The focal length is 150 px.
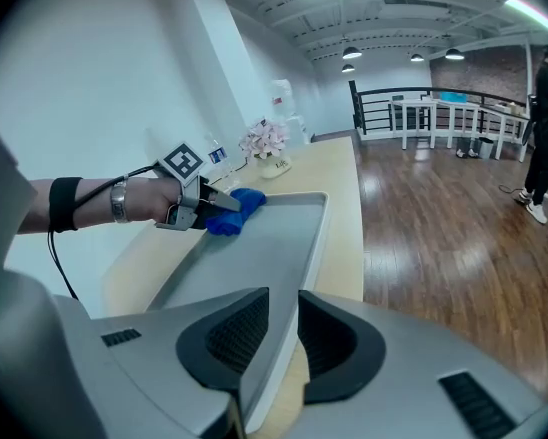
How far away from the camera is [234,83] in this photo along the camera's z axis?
3.088 feet

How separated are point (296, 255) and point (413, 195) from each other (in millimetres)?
1636

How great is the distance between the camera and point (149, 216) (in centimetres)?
22.5

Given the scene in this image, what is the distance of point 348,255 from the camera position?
0.676 ft

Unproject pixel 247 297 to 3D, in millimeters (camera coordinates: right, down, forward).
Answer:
(-16, 47, 85)

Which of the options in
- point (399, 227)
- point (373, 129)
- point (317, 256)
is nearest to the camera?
point (317, 256)

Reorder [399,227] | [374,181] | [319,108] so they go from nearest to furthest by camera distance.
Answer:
[399,227] < [374,181] < [319,108]

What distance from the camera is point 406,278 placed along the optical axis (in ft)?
2.303

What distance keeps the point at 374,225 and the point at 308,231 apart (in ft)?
3.724

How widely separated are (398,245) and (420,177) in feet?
3.626

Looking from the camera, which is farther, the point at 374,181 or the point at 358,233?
the point at 374,181

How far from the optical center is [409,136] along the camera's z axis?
6.794 feet

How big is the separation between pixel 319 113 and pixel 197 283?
4945 millimetres

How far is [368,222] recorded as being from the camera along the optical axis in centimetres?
113.6

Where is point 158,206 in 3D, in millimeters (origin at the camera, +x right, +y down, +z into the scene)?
(-198, -21, 226)

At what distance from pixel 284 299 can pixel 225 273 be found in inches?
4.80

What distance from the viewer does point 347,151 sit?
19.75 inches

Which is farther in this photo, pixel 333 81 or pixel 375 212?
pixel 333 81

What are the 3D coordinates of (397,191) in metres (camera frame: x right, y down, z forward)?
(1.267, -0.286, 1.250)

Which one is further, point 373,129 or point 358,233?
point 373,129

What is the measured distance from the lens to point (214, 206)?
301mm

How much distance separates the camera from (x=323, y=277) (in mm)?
197

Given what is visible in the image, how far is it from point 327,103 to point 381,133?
80.48 inches
